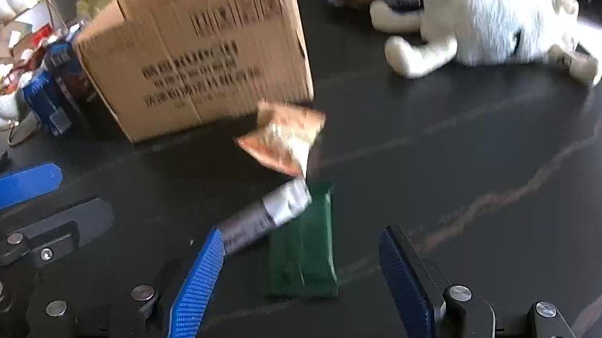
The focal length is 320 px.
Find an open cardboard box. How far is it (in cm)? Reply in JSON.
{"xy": [199, 49], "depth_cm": 28.0}
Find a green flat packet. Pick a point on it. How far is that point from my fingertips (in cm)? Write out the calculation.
Where the fingertips would meet: at (303, 232), depth ≈ 12.9 cm
Green flat packet: at (304, 249), depth ≈ 21.4 cm
Ahead = object depth - fingertip depth = 21.4 - 12.9 = 8.5 cm
Right of the fingertips ≈ 0.1 cm
Down from the fingertips ≈ 3.7 cm
Straight-line distance = √(ahead² + right² + down²) = √(8.5² + 0.1² + 3.7²) = 9.3 cm
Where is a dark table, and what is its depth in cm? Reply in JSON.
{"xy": [527, 162], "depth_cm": 23.6}
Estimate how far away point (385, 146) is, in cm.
28.3
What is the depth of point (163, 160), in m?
0.32
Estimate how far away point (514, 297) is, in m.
0.16
